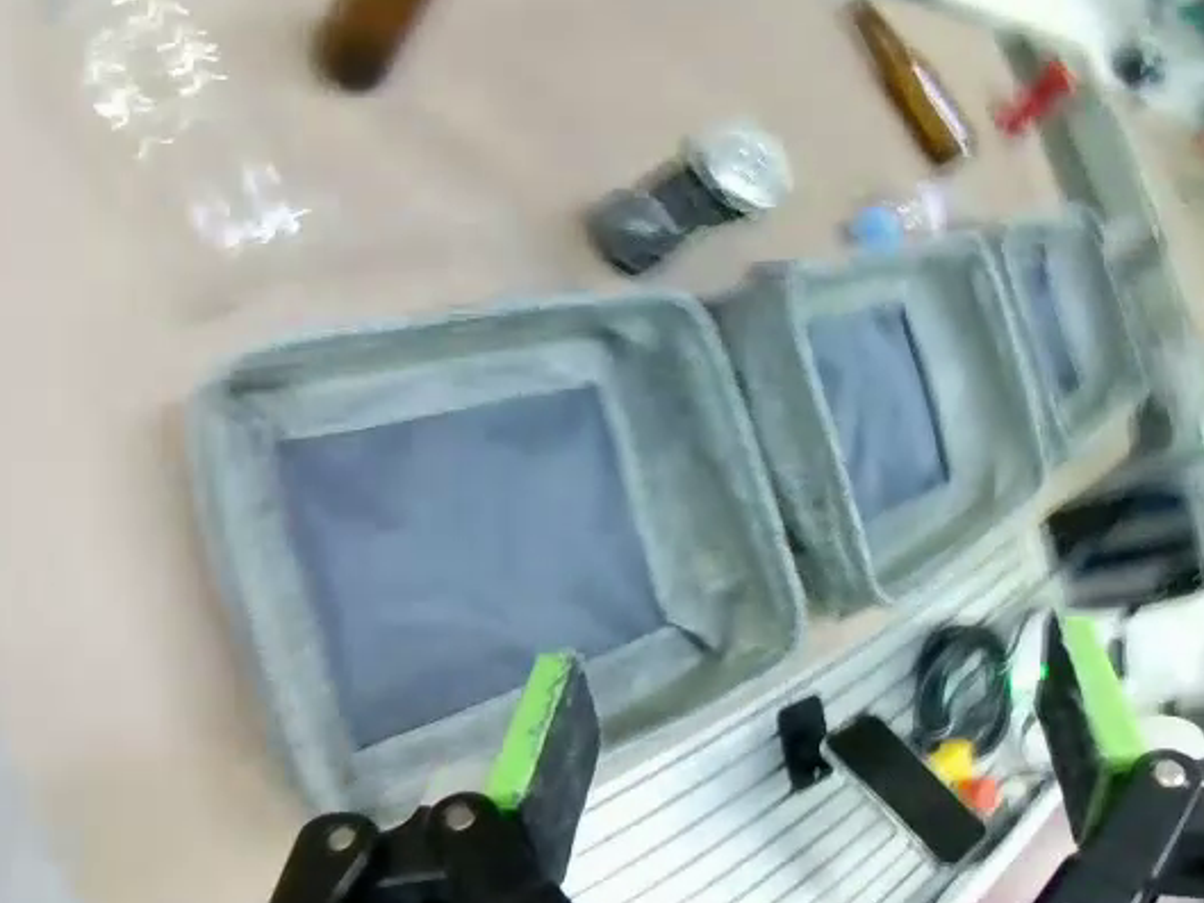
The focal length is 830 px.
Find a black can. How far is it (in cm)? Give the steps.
Pixel: (690, 196)
Edge pixels: (668, 159), (703, 228)
Apparent size = √((703 - 668)² + (228 - 159)²) = 77 px
True size ≈ 4.6 cm
Depth = focal length · true size / apparent size = 830 · 4.6 / 77 = 49.6 cm
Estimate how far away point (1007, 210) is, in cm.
90.0
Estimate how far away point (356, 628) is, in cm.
39.1
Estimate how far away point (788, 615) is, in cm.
45.5
